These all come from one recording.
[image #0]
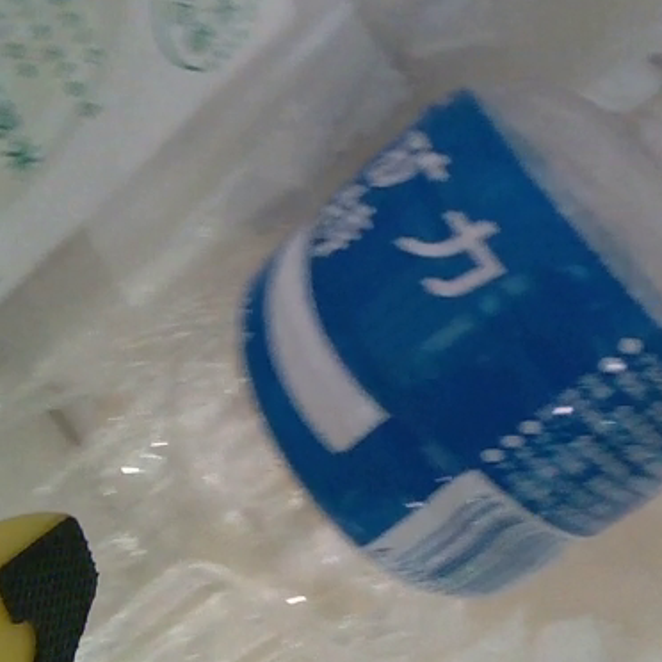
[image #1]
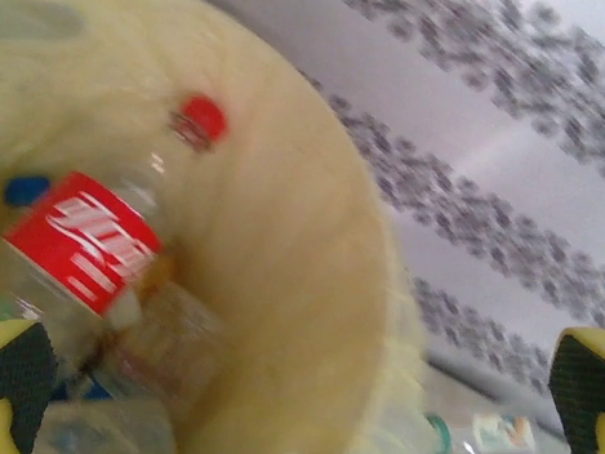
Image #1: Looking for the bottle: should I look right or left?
Left
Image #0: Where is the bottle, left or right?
Right
